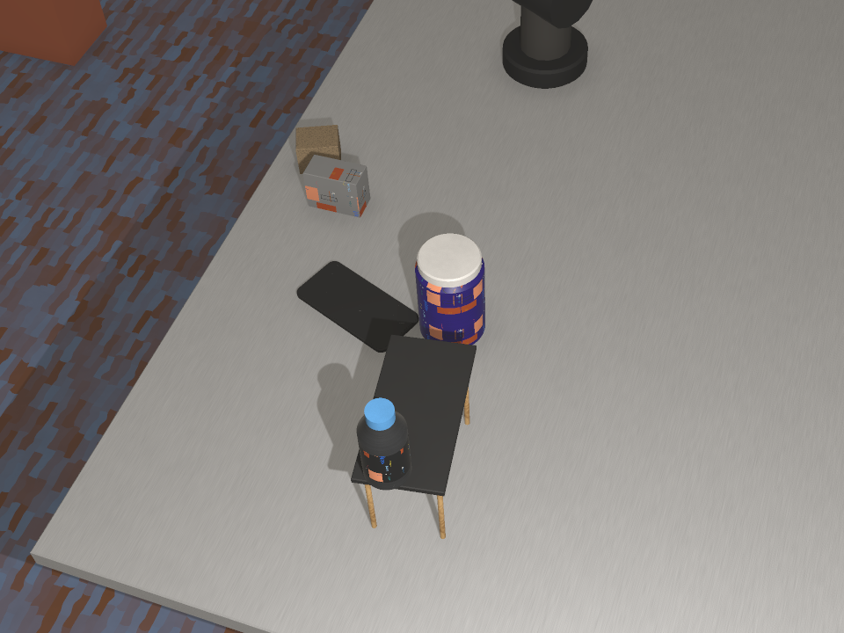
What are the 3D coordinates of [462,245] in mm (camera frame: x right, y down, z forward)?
(49, -85, 1435)

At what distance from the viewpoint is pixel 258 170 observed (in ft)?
8.865

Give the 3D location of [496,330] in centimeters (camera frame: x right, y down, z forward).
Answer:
(9.5, 1.8, 152.5)

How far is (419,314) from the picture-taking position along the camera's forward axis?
4.887ft

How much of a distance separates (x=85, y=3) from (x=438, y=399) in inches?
80.80

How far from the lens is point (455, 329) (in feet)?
4.814

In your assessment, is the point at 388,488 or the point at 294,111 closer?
the point at 388,488

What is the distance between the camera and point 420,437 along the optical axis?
127.1cm

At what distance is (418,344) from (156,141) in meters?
1.621

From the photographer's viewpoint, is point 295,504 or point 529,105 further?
point 529,105

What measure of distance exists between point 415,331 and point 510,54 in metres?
0.531

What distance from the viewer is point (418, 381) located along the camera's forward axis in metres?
1.318

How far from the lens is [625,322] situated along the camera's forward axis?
152.3cm

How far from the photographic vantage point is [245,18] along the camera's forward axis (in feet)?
10.058

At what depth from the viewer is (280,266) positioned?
1.613 metres

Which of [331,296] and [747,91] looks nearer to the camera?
[331,296]

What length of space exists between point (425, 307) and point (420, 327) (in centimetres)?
6.0
